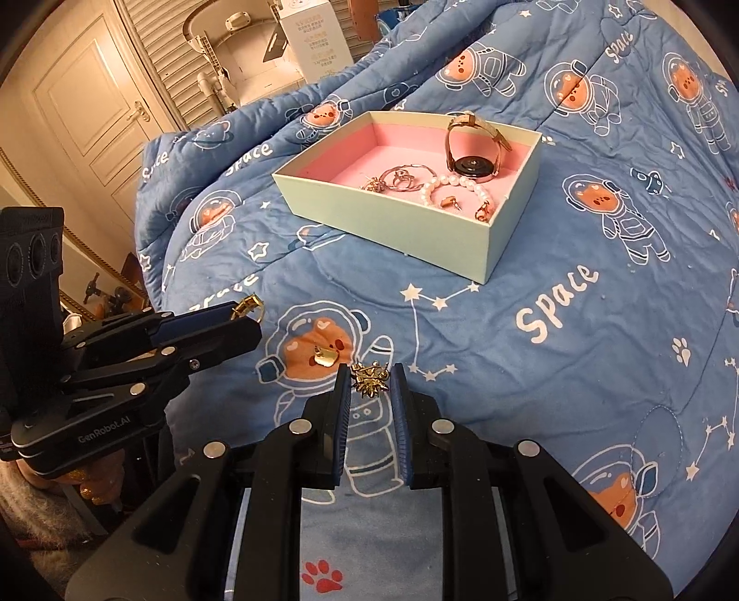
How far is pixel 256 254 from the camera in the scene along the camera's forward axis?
242 mm

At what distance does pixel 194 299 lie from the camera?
227mm

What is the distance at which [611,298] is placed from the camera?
0.13 meters

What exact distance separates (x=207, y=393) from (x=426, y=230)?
0.593 ft

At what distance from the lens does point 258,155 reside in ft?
1.06

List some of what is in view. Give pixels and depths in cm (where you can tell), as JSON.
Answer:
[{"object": "ring", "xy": [248, 305]}, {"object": "door", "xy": [93, 107]}, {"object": "watch", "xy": [471, 148], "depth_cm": 24.3}, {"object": "pearl bracelet", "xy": [455, 183]}, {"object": "small gold earring", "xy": [326, 357], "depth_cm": 16.5}, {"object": "small spiky gold ornament", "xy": [370, 383], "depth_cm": 12.2}]

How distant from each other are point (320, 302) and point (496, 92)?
1.077ft

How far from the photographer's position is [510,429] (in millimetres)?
116

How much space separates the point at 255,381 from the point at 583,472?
19.6 centimetres

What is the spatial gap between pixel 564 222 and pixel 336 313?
0.19 metres

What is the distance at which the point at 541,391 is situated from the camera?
12.1 centimetres

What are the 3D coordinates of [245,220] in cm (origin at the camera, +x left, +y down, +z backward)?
(13.2, -8.3, -27.6)

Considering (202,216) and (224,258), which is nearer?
(224,258)

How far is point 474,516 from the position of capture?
46mm

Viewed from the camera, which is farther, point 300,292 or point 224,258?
point 224,258

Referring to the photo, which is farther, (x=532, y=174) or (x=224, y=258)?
(x=224, y=258)

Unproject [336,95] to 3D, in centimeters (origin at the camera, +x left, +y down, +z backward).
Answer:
(4.5, -27.9, -31.7)

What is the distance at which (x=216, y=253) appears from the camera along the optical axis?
0.26 meters
